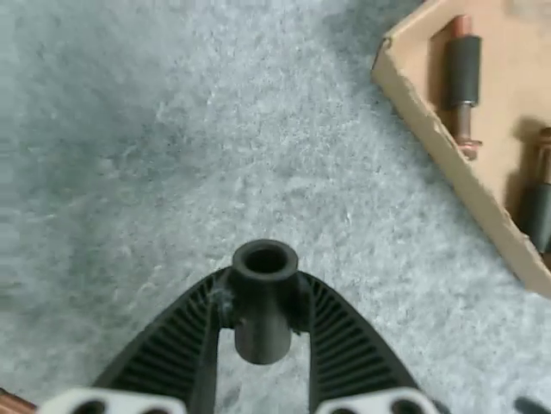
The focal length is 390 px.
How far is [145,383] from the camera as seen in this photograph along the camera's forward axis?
3.11 inches

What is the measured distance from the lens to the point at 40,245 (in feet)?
0.80

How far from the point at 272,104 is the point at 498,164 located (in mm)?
130

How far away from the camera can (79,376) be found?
0.25 meters

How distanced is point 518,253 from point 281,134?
0.14 meters

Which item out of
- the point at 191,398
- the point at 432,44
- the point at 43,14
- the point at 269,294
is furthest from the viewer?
the point at 43,14

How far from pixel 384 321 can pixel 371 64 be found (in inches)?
5.77

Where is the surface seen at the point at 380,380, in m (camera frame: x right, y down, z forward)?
(0.020, 0.036, 0.081)

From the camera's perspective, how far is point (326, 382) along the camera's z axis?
83 millimetres

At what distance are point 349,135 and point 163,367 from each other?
0.17 metres

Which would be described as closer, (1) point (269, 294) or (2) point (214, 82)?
(1) point (269, 294)

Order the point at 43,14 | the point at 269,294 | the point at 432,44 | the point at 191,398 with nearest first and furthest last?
the point at 191,398 → the point at 269,294 → the point at 432,44 → the point at 43,14

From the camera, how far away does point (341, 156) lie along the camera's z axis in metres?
0.22

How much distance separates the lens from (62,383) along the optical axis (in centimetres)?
24.7

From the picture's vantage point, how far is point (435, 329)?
223 millimetres

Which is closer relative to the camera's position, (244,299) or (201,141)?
(244,299)

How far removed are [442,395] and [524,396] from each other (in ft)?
0.15

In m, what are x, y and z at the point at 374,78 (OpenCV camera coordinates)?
(0.050, -0.071, 0.216)

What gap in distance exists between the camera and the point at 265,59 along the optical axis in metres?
0.23

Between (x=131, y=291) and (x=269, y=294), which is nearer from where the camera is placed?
(x=269, y=294)

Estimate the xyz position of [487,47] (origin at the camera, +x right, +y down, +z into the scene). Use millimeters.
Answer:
(109, -87, 210)

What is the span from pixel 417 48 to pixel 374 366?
0.18 metres

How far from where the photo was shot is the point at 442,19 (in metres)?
0.19
